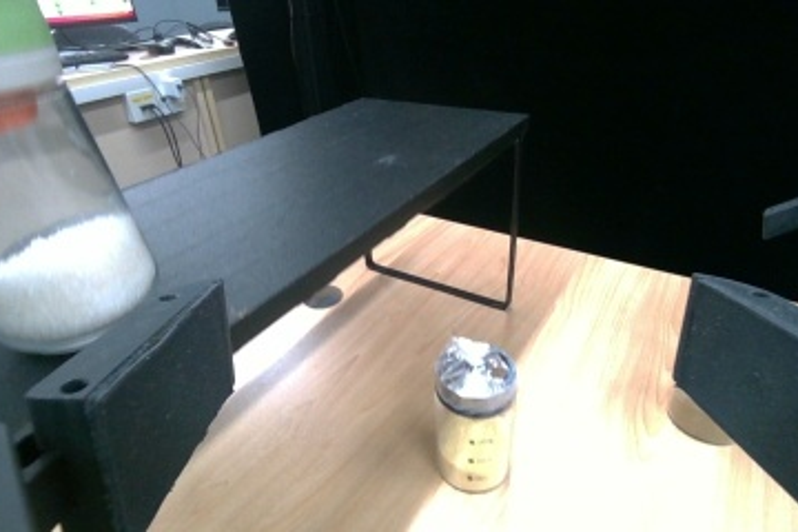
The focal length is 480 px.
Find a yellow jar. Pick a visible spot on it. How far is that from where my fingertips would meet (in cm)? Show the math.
Where the fingertips would meet: at (442, 299), depth: about 11.4 cm
Yellow jar: at (475, 417), depth: about 33.4 cm
Ahead = object depth - fingertip depth = 33.4 - 11.4 = 22.0 cm
Right of the fingertips: about 4.2 cm
Down from the fingertips: about 9.7 cm
Straight-line distance = sqrt(ahead^2 + right^2 + down^2) = sqrt(22.0^2 + 4.2^2 + 9.7^2) = 24.4 cm
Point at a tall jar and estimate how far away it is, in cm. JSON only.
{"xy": [38, 233], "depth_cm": 17.2}
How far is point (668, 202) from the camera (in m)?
1.005
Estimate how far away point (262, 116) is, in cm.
147.7
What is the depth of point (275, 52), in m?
1.403
